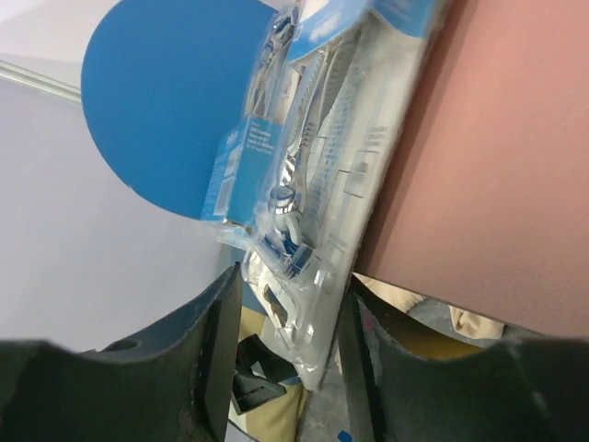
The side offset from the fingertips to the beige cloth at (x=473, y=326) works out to 24.8 centimetres to the right.
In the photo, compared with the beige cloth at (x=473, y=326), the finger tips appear higher.
